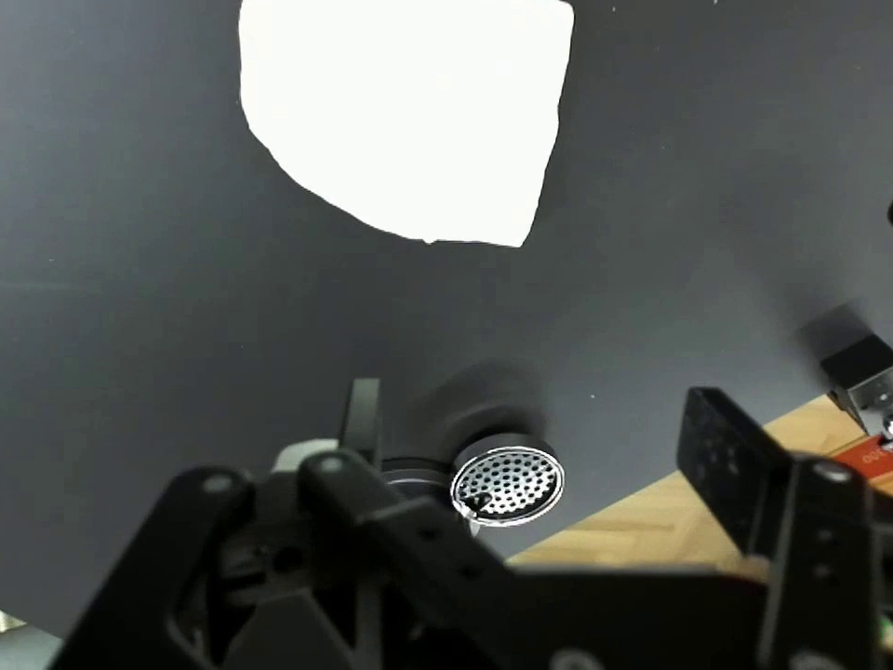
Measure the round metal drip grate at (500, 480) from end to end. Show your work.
Physical span ≈ 9.0 cm
Edges: (452, 480), (564, 480)
Span in pixels = 564 - 452 = 112 px
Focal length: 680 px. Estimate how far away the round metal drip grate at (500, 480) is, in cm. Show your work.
Distance from the camera = focal length · physical span / span in pixels = 680 · 9.0 / 112 = 54.6 cm
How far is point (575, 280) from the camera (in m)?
0.472
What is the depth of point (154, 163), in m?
0.396
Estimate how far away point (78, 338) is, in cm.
46.0
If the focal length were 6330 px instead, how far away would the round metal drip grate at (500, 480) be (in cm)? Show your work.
Distance from the camera = focal length · physical span / span in pixels = 6330 · 9.0 / 112 = 508.7 cm
